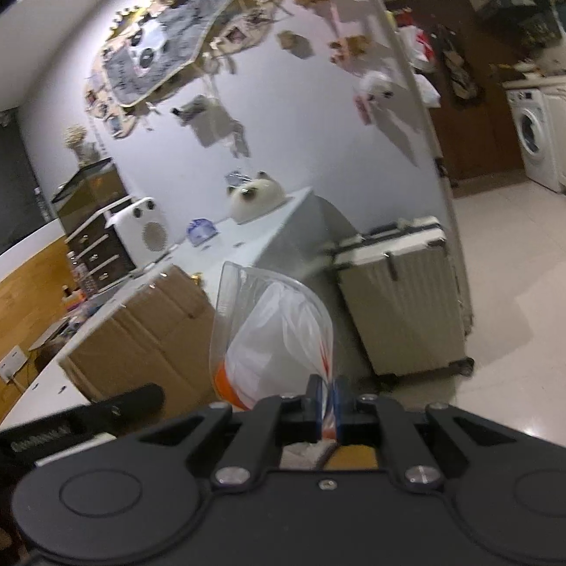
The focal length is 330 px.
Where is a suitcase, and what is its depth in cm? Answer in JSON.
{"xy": [404, 304], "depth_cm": 96.5}
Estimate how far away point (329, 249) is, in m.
1.00
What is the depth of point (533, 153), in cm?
203.0
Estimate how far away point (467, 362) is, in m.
1.07
